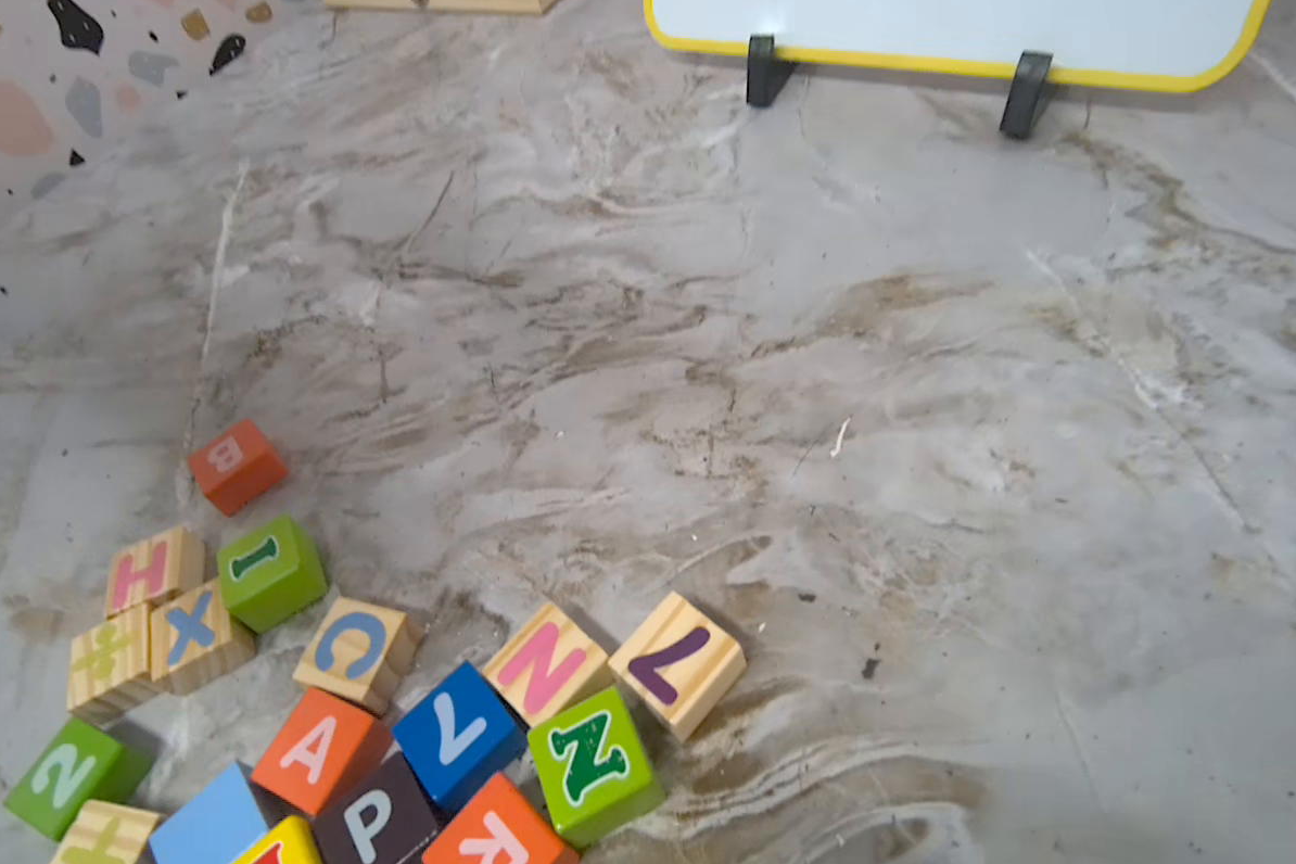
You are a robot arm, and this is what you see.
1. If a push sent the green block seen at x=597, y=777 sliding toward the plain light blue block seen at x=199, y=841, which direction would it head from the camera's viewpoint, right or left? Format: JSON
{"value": "left"}
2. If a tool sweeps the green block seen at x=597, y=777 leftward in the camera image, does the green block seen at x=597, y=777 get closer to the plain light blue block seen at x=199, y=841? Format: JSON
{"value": "yes"}
